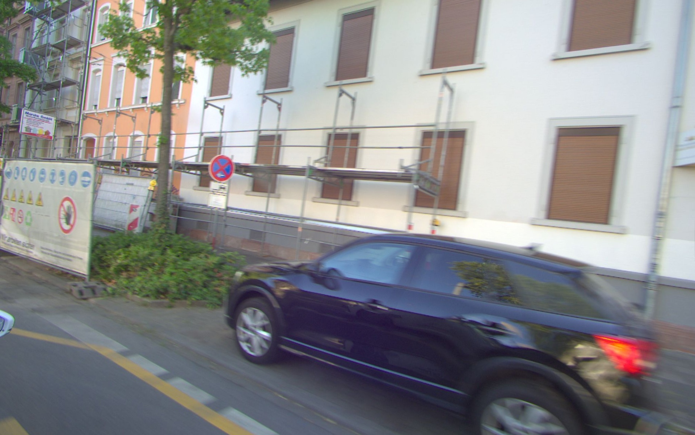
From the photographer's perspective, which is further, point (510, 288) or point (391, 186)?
point (391, 186)

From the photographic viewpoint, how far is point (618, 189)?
6514mm

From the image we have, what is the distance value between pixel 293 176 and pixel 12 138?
25.5 m

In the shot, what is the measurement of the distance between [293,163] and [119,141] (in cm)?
1078

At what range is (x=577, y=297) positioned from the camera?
242 centimetres

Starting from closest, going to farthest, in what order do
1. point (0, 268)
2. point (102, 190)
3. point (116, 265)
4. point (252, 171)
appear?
point (116, 265), point (0, 268), point (252, 171), point (102, 190)

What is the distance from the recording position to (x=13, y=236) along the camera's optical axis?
23.0 feet

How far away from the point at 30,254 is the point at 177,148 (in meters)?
8.11

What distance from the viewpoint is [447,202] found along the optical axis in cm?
822

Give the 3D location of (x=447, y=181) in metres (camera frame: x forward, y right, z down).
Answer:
(8.21, 2.27, -1.02)

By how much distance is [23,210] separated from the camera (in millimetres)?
6773

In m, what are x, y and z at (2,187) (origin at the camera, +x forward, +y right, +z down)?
(7.25, -7.04, -0.77)

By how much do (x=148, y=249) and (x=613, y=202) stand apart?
334 inches

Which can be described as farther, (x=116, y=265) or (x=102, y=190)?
(x=102, y=190)

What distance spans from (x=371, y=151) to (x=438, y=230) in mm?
2662

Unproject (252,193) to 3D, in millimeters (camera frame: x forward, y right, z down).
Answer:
(11491, -3106, -1037)

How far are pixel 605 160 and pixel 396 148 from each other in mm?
3986

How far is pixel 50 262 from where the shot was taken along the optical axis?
20.6 feet

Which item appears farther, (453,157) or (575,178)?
(453,157)

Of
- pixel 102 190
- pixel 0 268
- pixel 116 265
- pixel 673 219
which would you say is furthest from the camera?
pixel 102 190

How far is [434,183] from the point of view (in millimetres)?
7636

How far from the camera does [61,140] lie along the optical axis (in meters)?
17.3

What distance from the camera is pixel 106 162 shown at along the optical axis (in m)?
14.1
